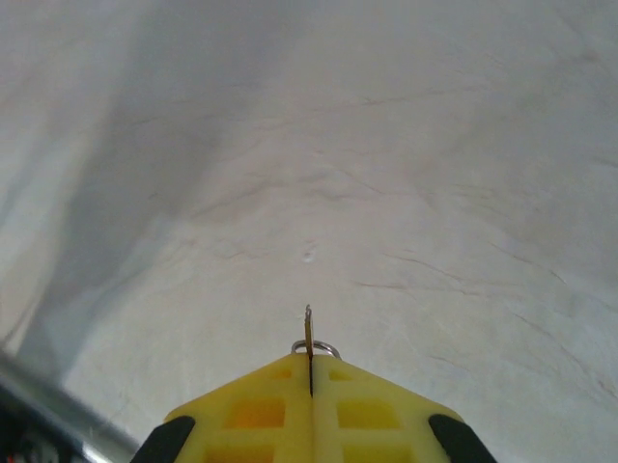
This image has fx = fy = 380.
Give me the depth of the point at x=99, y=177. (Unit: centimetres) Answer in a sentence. The distance from the camera to the point at x=99, y=177 is 31.2 centimetres.
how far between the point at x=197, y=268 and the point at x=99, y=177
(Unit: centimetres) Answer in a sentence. The Euclidean distance from the point at x=197, y=268 to the point at x=99, y=177 measures 13.2 centimetres.
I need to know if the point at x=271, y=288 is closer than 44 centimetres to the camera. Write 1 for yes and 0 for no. 1
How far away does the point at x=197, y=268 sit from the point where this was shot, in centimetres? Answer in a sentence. Looking through the camera, the point at x=197, y=268 is about 25.7 centimetres away.
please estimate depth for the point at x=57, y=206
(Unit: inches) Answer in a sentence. Along the camera's viewing axis, the point at x=57, y=206 is 13.3 inches out.
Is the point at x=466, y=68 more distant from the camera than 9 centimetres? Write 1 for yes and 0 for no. 1
